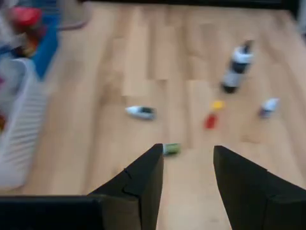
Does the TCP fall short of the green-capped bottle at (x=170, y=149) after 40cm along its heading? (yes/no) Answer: No.
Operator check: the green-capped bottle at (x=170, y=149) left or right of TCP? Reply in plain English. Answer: My answer: left.
